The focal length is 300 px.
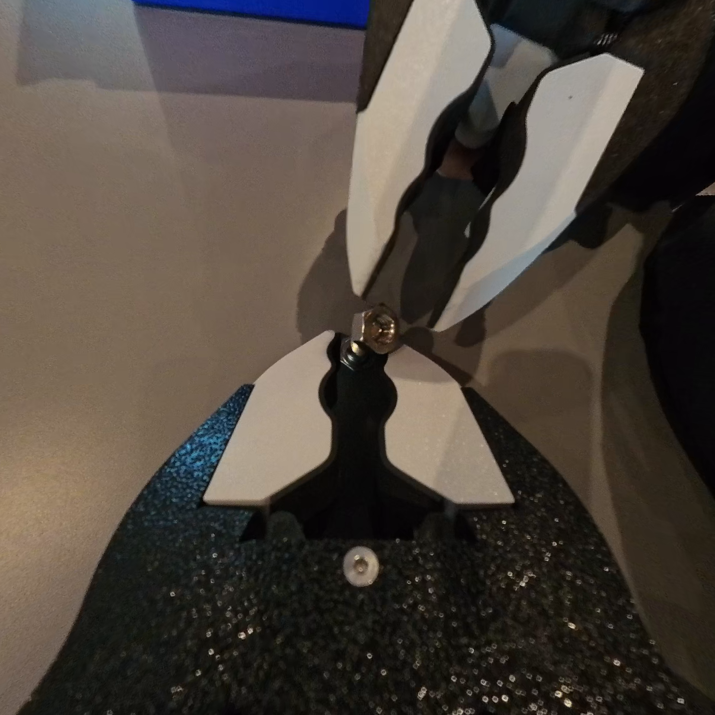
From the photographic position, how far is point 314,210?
0.168 meters

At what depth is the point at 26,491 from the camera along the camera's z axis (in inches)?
4.42

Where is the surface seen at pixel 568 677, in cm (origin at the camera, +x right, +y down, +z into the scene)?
(2.8, 4.2, 3.9)

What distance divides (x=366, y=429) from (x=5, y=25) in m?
0.295

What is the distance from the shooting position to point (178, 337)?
137mm

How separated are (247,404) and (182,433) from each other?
6.0 centimetres

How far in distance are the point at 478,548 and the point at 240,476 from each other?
50 millimetres

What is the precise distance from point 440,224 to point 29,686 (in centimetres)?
25.8

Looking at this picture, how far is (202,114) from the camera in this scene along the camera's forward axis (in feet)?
0.565

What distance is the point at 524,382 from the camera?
0.529 ft

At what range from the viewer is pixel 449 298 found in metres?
0.102

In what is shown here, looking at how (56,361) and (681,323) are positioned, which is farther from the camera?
(681,323)

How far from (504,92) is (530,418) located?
142 millimetres

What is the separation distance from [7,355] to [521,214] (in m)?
0.202

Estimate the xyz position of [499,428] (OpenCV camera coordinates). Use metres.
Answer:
(0.038, 0.019, 0.081)

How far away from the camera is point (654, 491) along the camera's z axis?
15.6 cm

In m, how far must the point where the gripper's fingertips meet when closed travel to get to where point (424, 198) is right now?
0.105

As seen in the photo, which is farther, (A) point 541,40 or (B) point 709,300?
(B) point 709,300

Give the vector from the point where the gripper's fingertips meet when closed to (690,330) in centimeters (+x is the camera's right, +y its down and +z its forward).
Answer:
(18.6, -0.6, 2.4)

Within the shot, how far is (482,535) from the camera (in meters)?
0.058

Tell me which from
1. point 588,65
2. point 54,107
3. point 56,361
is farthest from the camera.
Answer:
point 54,107

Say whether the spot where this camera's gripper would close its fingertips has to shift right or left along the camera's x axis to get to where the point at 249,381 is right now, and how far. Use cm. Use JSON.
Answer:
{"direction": "left", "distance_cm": 4.9}

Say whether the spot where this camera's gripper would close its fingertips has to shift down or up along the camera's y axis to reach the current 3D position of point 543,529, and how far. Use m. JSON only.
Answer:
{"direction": "down", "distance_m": 0.043}

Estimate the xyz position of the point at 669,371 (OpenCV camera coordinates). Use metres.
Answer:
(0.181, 0.008, 0.174)

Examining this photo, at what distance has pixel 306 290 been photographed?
0.506 ft

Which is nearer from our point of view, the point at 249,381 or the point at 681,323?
the point at 249,381

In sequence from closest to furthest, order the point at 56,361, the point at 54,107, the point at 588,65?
the point at 588,65 < the point at 56,361 < the point at 54,107
